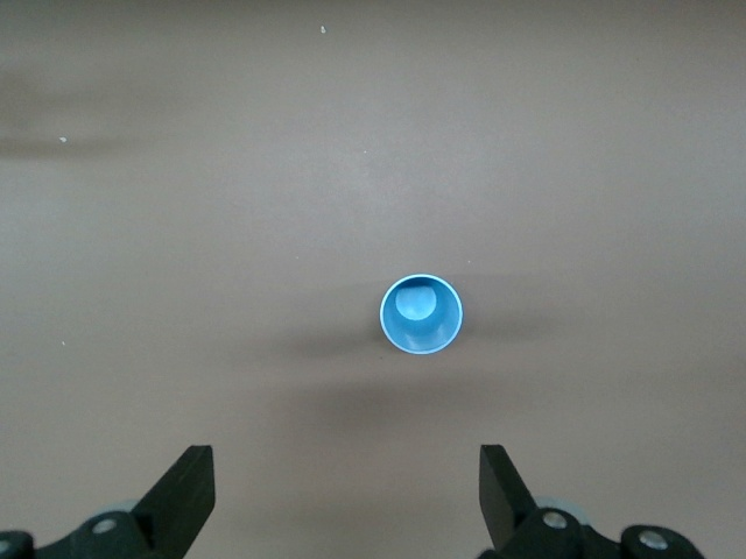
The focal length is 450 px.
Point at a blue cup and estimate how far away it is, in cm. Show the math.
Position in the image: (421, 308)
Endpoints: (380, 313), (462, 313)
Size in the image = 462 - 380 = 82 px
True size ≈ 9.0 cm
Distance from the camera = focal length · true size / size in the image = 450 · 9.0 / 82 = 49.4 cm
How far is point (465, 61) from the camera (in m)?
0.501
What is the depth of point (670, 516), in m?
0.554
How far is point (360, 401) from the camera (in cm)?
54.9
